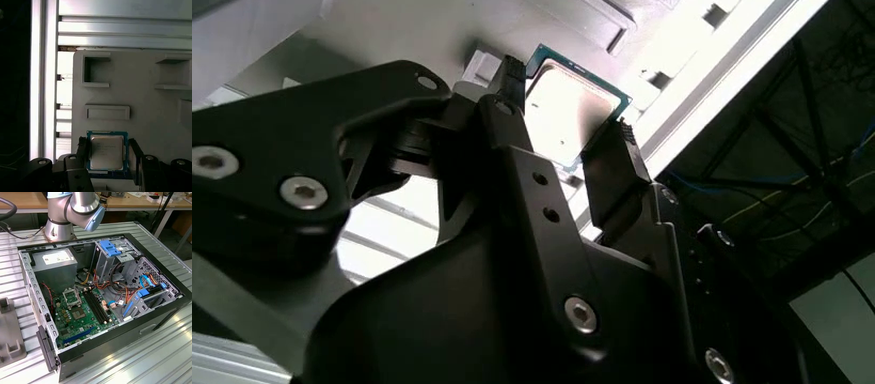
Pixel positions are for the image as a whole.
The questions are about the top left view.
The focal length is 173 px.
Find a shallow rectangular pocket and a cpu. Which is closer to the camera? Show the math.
Shallow rectangular pocket: pixel (107, 112), depth ≈ 22.1 cm
Cpu: pixel (107, 152), depth ≈ 15.6 cm
Depths: 15.6 < 22.1
Closer to the camera: cpu
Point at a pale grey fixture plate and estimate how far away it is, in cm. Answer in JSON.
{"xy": [144, 114], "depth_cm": 23.0}
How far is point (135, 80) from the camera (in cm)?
22.7
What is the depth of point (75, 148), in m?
0.235
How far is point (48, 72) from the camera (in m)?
0.237
